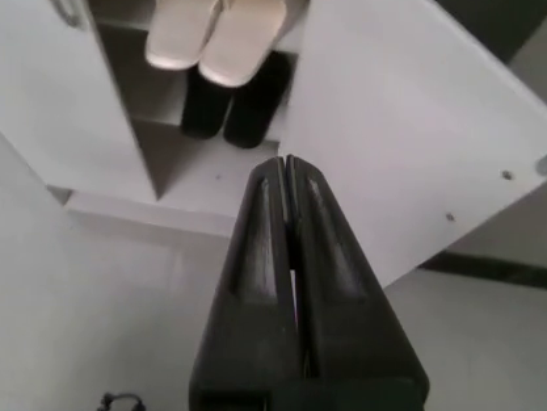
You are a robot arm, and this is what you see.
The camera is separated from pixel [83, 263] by 0.994 m.
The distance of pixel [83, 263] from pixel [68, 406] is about 0.303 m.
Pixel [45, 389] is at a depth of 0.904 m.
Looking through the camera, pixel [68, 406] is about 0.890 m away.
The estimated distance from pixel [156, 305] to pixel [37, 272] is 0.291 m.
